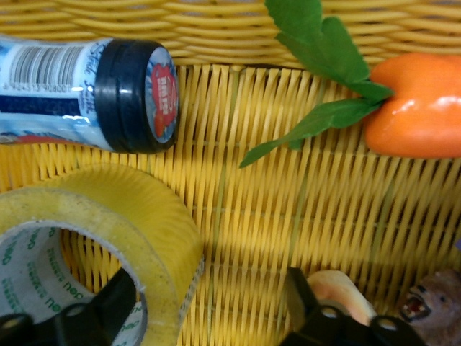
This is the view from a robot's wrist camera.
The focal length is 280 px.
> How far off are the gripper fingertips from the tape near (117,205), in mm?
roughly 74 millimetres
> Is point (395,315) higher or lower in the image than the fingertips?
lower
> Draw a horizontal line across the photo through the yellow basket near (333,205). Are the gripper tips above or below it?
below
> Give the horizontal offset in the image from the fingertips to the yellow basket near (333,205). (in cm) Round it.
right 7 centimetres
